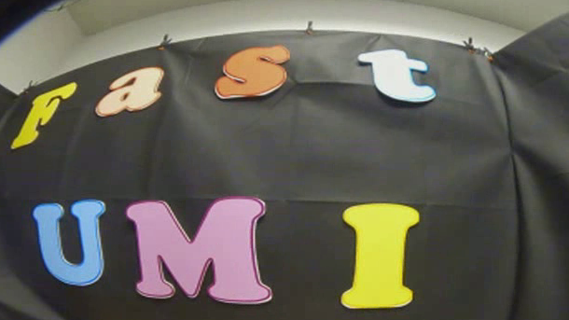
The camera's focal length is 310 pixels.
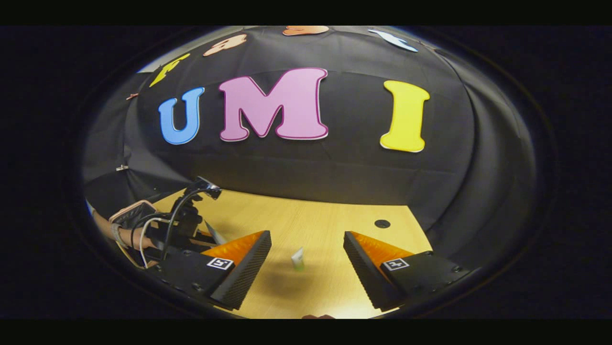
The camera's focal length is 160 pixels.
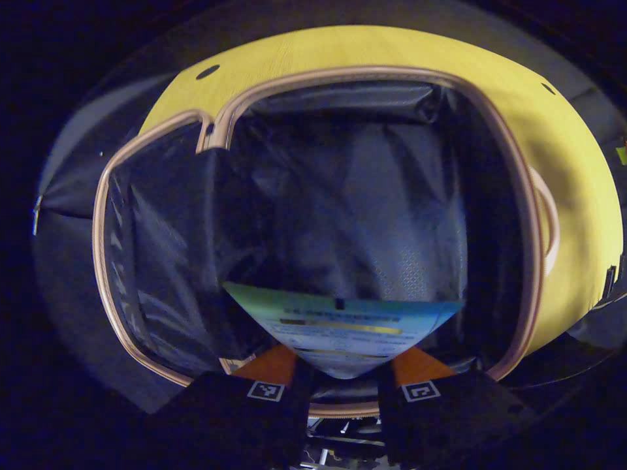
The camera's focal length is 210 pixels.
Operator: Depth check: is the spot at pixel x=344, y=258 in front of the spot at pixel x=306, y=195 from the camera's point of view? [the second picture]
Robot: yes
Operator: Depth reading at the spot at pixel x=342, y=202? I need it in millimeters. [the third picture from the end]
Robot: roughly 658 mm
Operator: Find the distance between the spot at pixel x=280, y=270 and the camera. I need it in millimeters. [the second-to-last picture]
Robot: roughly 294 mm
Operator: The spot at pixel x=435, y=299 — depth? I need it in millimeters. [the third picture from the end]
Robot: roughly 573 mm
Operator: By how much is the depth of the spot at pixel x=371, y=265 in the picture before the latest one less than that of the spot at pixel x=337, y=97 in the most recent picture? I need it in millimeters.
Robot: 78 mm
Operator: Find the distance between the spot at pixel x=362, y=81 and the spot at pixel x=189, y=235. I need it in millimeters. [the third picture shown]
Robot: roughly 200 mm
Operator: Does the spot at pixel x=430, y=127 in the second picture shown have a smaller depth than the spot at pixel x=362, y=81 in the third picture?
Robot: no
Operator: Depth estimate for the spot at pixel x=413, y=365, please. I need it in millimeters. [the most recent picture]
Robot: roughly 79 mm
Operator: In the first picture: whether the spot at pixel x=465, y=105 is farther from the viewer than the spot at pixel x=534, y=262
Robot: yes
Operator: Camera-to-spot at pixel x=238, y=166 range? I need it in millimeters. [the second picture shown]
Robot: roughly 569 mm
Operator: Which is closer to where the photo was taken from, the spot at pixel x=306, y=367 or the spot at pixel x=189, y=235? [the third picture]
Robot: the spot at pixel x=306, y=367
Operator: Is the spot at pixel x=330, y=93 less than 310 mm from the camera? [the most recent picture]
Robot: yes
